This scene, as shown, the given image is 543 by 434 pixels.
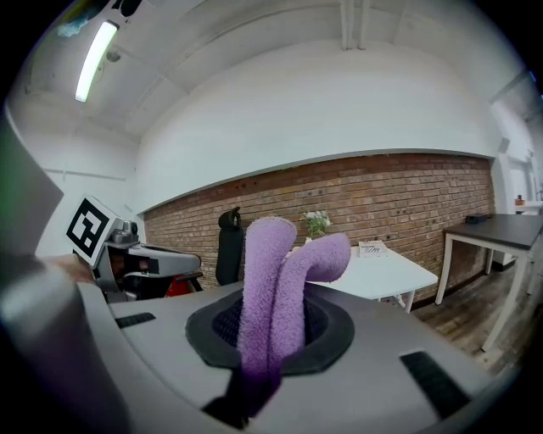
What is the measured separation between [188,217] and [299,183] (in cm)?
133.5

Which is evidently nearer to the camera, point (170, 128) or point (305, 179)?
point (305, 179)

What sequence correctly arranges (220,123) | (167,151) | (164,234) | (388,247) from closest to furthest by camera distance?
(388,247) → (220,123) → (167,151) → (164,234)

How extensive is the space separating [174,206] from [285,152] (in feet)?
5.263

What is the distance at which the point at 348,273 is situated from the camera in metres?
0.514

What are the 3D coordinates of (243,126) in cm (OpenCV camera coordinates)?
(-26.5, -79.8, 99.6)

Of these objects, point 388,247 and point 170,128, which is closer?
point 388,247

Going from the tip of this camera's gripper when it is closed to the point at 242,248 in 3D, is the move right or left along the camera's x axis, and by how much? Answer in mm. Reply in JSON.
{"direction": "left", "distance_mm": 182}

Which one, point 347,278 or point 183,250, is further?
point 183,250

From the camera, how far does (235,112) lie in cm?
102.3

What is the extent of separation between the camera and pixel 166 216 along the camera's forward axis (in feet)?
5.162

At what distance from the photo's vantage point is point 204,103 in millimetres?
1166

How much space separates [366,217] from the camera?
84.4 centimetres

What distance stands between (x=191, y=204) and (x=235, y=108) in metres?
1.163

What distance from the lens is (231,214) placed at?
83.0 cm

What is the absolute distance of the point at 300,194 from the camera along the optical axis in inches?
39.30

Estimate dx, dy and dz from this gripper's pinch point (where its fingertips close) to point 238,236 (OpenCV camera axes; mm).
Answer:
(-208, 76, 687)

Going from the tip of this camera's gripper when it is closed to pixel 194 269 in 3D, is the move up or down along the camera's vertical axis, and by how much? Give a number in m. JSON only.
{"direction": "down", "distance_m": 0.027}

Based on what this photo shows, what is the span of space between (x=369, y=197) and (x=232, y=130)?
1304mm

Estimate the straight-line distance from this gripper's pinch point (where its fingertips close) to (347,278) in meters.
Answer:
0.537

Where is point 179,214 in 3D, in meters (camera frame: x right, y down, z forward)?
(-1.224, -0.012, 1.467)

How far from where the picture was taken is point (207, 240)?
1304 millimetres

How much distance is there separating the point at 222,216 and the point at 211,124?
1.006 metres

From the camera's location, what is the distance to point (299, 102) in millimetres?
840

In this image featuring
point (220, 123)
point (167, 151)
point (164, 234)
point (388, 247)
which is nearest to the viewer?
point (388, 247)

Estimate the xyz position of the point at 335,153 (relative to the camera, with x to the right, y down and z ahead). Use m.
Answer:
(0.433, -0.434, 0.781)

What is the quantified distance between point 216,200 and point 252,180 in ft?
1.465
